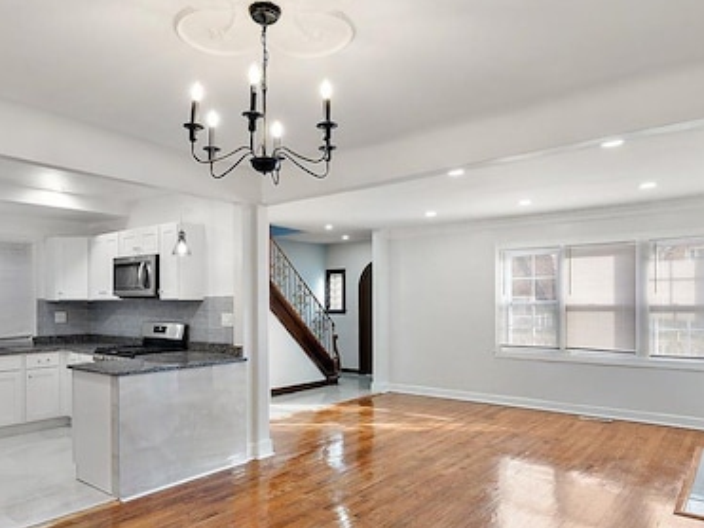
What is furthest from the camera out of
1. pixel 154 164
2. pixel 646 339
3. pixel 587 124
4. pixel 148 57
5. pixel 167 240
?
pixel 646 339

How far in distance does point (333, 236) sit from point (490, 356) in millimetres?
3558

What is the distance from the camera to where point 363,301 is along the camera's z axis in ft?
34.8

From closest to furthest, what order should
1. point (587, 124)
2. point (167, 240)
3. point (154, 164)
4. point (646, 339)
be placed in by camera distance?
point (587, 124) < point (154, 164) < point (167, 240) < point (646, 339)

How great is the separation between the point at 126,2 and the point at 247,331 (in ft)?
10.5

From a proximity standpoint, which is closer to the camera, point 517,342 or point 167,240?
point 167,240

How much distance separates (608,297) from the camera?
7.03 m

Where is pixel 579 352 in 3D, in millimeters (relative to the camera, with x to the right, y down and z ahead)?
(2933, 1187, 7165)

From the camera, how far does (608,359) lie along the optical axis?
6897 mm

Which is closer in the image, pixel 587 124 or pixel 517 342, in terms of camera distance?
pixel 587 124

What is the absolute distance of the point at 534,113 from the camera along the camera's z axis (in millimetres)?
3485

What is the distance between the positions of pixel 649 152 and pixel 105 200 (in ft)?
17.4

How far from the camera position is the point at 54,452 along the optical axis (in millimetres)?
4669

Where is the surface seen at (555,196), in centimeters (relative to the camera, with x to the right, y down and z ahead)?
(221, -71, 622)

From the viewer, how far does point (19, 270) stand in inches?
237

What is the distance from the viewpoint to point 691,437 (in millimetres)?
5932

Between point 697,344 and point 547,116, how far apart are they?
4441mm

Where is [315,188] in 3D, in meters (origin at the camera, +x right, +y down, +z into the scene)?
(-0.33, -0.63, 4.64)

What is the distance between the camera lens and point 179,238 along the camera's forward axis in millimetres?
5056

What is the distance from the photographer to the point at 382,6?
232 centimetres

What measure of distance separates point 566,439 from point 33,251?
6523 mm

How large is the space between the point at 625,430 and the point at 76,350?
20.8 ft

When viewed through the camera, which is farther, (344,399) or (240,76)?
(344,399)
